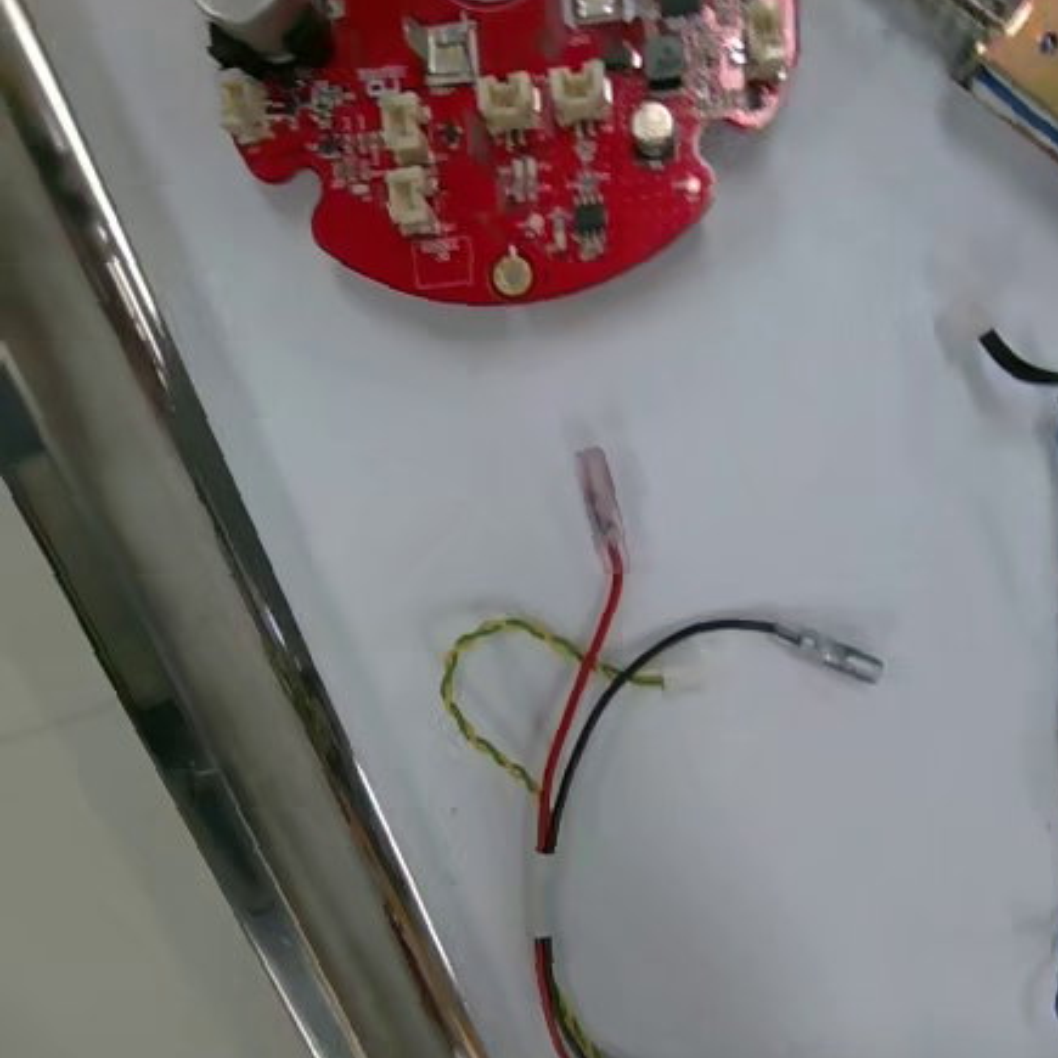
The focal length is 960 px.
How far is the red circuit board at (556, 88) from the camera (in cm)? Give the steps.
Actual size: about 8.0 cm
Endpoints: (268, 88), (781, 88)
Size in the image = 781 - 268 = 513 px
Depth = focal length * actual size / size in the image = 960 * 8.0 / 513 = 15.0 cm
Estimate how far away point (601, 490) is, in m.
0.179
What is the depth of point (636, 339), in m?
0.169
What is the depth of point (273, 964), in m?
0.192
